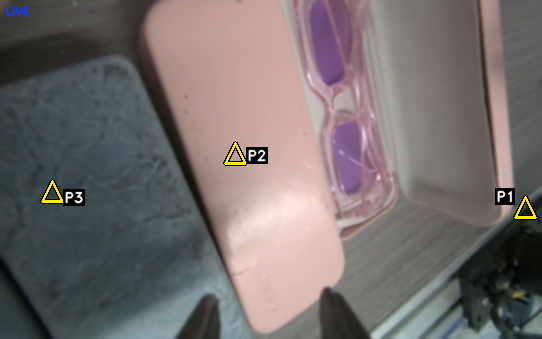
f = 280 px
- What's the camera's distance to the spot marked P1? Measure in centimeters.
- 35.1cm
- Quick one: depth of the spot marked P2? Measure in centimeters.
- 12.9cm
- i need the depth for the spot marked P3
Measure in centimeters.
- 9.6cm
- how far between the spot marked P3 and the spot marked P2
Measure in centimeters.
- 6.9cm
